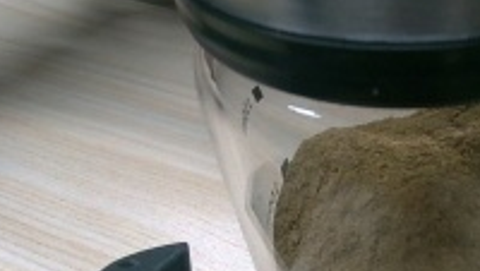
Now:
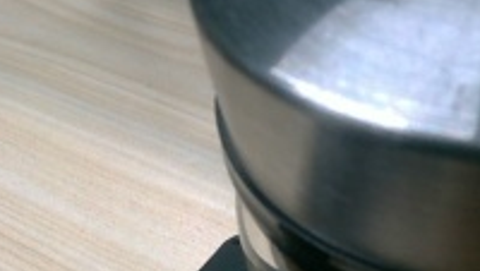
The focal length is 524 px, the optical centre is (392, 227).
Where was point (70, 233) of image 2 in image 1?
[51, 203]
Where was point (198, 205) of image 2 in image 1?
[176, 170]
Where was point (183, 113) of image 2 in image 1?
[160, 92]
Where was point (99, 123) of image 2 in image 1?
[78, 106]
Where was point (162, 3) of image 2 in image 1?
out of view
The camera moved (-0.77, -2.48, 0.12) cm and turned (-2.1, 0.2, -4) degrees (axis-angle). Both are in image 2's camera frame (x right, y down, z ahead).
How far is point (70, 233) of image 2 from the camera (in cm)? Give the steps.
Match in image 1: (51, 203)
Lens distortion: small
Corrected for the turn = (51, 203) rotated by (2.1, -0.2, 4) degrees = (50, 160)
Disparity in y = 160 - 233 = -73 px
Pixels from centre = 160 - 227 = -67 px
Depth = (focal length * move down - pixels from centre * move ahead) / disparity = (524 * (-2.48) - (-67) * 0.12) / (-73) = (-1299.52 - (-8.04)) / (-73) = -1291.48 / (-73) = 17.7 cm
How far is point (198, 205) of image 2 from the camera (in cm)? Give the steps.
Match in image 1: (176, 170)
Lens distortion: small
Corrected for the turn = (176, 170) rotated by (2.1, -0.2, 4) degrees = (178, 135)
Disparity in y = 135 - 205 = -70 px
Pixels from centre = 135 - 227 = -92 px
Depth = (focal length * move down - pixels from centre * move ahead) / disparity = (524 * (-2.48) - (-92) * 0.12) / (-70) = (-1299.52 - (-11.04)) / (-70) = -1288.48 / (-70) = 18.4 cm
